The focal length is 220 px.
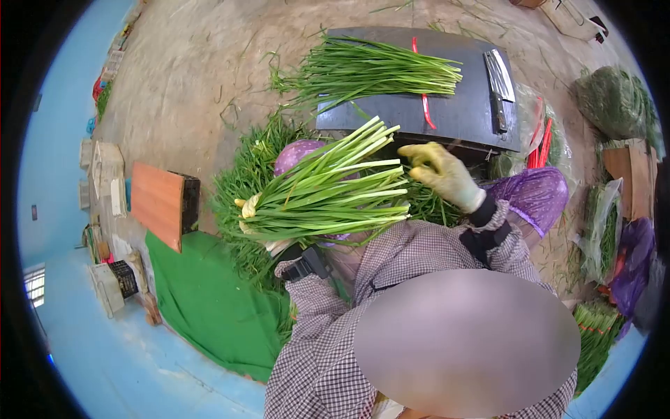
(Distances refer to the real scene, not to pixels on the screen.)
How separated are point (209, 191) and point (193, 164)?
8.14 inches

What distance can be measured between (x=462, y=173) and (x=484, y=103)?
0.33 m

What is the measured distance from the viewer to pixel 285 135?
0.83 meters

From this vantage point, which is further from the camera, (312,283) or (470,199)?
(312,283)

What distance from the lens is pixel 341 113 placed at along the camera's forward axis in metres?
0.54

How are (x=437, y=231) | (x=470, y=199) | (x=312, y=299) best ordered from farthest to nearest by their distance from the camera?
1. (x=437, y=231)
2. (x=312, y=299)
3. (x=470, y=199)

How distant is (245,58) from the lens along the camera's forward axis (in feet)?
2.76

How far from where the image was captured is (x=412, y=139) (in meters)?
0.51

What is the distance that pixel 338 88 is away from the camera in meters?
0.51

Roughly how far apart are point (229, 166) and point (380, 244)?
0.89m

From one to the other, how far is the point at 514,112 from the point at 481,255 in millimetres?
443

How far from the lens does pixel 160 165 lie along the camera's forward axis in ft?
3.30

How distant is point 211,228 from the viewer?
100.7 centimetres

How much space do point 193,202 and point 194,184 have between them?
105 mm

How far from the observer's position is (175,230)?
716 millimetres

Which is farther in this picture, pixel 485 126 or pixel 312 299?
pixel 485 126

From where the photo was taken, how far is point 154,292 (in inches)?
46.15

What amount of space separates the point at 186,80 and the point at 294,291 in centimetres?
143.6

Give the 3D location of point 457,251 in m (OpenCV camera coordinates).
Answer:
(0.243, 0.086, 0.413)

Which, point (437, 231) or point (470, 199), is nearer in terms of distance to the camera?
point (470, 199)

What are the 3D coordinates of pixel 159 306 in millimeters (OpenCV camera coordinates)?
(-1576, 803, 1173)

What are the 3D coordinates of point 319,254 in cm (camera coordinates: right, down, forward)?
(-5.0, 8.3, 40.5)

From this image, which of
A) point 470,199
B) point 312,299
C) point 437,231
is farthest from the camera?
point 437,231
